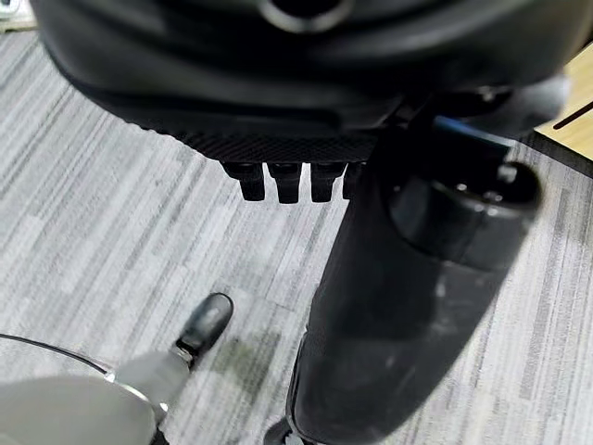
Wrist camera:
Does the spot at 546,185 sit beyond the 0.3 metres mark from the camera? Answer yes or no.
Yes

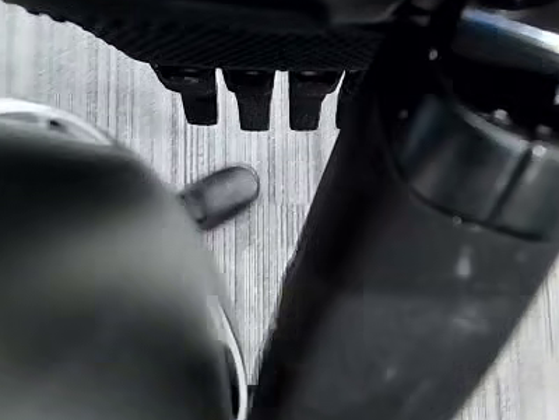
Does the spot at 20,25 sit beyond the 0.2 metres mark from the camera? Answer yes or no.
Yes

